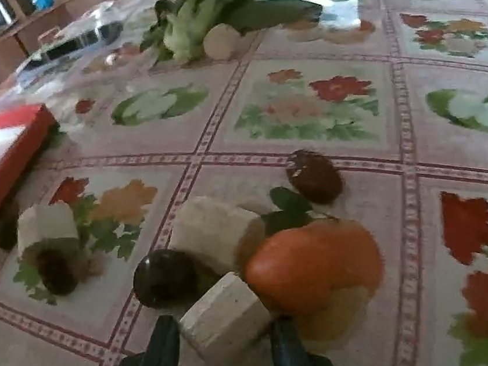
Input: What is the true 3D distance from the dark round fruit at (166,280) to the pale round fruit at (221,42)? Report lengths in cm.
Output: around 22.0cm
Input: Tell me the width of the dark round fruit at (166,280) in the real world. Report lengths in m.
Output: around 0.028m
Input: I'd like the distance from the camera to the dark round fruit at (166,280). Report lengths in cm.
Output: around 14.4cm
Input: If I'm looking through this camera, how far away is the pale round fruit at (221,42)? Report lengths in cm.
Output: around 26.9cm
